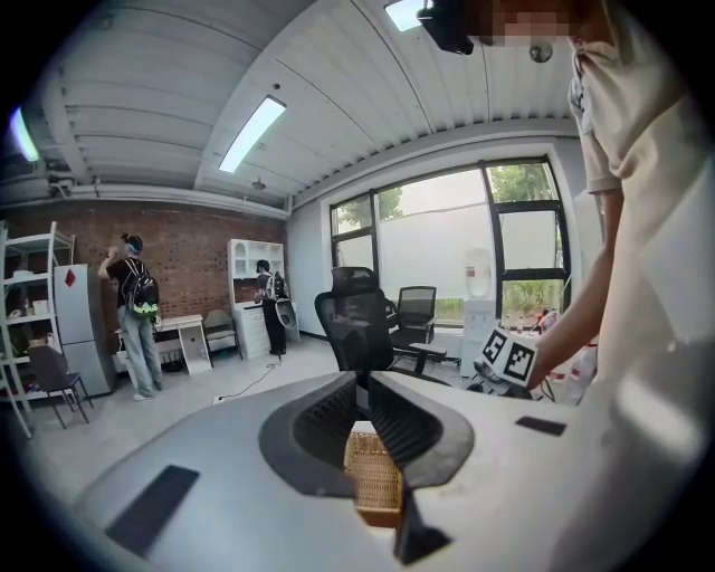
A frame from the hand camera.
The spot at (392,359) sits 1.1 meters from the camera.
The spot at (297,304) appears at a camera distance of 3.4 meters.
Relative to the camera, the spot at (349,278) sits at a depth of 1.0 meters.
